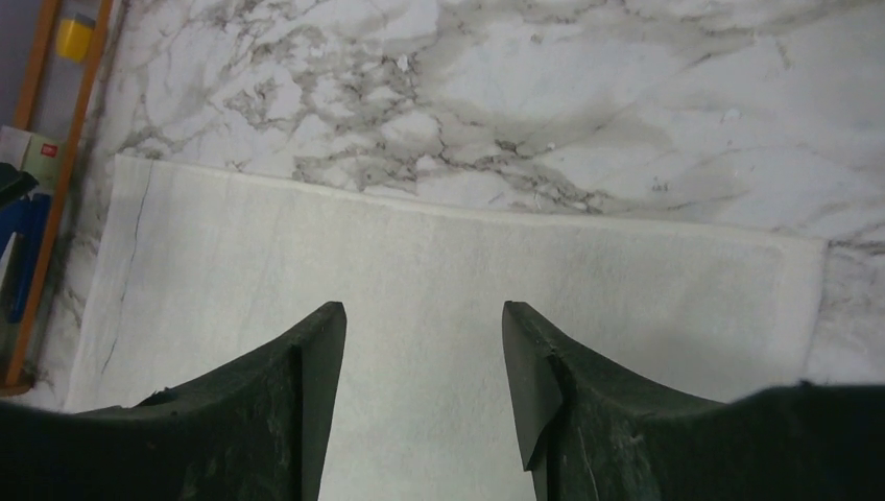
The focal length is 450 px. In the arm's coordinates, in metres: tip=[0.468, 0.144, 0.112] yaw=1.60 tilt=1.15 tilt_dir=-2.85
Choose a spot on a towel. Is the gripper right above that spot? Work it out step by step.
Towel: at (232, 249)
Spot straight below the gripper: (526, 321)
Gap right in the image ~ -0.242 m
Gap up in the image ~ 0.065 m
Image right, in the arm's axes = (cos(yaw), sin(yaw)) = (cos(1.60), sin(1.60)) = (-0.029, 1.000)
Image up, in the arm's axes = (-sin(yaw), cos(yaw)) = (-1.000, -0.029)
Move = gap right * image right + gap up * image up = -0.242 * (-0.029, 1.000) + 0.065 * (-1.000, -0.029) = (-0.058, -0.244) m
New position = tip + move = (0.468, 0.144) + (-0.058, -0.244) = (0.410, -0.100) m
Distance to move = sqrt((-0.058)**2 + (-0.244)**2) = 0.251 m
Lined up (within 0.02 m)? 0.251 >= 0.02, so no
